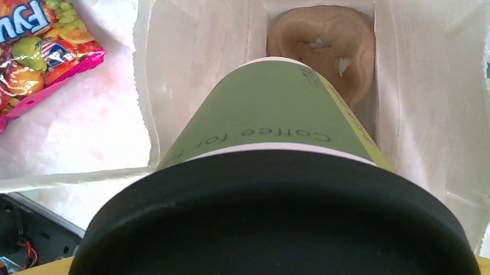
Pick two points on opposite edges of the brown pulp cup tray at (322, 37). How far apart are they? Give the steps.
True size ≈ 11.3 cm
Edge pixels: (283, 13), (374, 73)
Size in the image = √((374 - 283)² + (73 - 13)²) = 109 px
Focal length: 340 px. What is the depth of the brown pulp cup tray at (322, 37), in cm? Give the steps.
Depth = focal length · true size / size in the image = 340 · 11.3 / 109 = 35.2 cm
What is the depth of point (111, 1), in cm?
41.5
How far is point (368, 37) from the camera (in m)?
0.337
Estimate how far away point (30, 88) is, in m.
0.392
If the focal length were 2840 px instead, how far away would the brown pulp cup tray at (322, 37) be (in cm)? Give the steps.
Depth = focal length · true size / size in the image = 2840 · 11.3 / 109 = 294.4 cm
